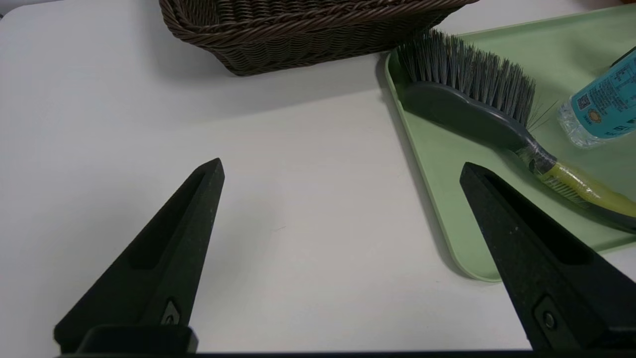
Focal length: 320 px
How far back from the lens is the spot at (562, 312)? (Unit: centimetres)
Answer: 7.3
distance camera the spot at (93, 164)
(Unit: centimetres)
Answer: 32.1
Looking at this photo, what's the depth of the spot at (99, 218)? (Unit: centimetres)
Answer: 30.3
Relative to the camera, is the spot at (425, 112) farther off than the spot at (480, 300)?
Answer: yes
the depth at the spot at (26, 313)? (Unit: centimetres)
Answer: 27.4
